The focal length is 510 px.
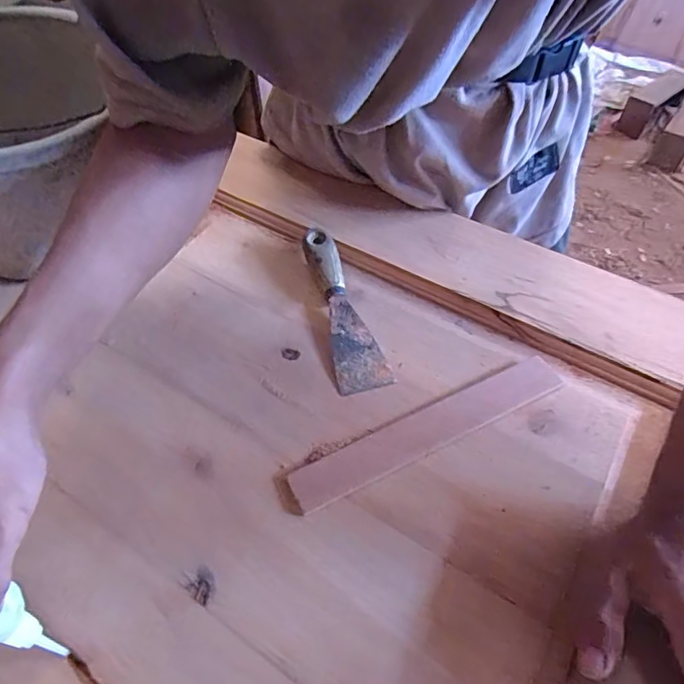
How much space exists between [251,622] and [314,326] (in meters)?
0.24

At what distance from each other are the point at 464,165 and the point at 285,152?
20.9 centimetres

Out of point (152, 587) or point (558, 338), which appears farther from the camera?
point (558, 338)

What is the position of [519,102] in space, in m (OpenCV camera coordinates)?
(0.157, -0.213, 0.449)

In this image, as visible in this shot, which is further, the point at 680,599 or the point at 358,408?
the point at 358,408

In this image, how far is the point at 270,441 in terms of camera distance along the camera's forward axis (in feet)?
1.29

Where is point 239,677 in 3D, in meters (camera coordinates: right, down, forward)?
(-0.061, 0.199, 0.300)

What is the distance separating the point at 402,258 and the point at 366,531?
269 mm

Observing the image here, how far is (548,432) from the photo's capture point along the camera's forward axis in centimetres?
39.5

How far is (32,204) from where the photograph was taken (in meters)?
0.40

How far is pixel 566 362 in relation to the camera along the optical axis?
437mm

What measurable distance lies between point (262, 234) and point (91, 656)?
0.39m

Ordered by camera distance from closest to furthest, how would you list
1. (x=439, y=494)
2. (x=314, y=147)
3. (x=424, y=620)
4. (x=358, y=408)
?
1. (x=424, y=620)
2. (x=439, y=494)
3. (x=358, y=408)
4. (x=314, y=147)

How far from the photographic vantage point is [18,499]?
27.6 cm

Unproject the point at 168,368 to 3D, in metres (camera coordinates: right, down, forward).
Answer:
(-0.151, 0.023, 0.443)

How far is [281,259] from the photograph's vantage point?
515 mm

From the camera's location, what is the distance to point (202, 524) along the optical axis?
35.8 cm

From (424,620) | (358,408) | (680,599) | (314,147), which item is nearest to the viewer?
(680,599)

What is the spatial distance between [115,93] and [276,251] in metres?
0.21

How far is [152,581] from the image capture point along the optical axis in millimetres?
335

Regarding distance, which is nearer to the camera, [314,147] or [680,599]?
[680,599]

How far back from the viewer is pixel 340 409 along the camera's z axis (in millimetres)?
407

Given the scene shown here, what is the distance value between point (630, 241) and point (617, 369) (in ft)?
5.27
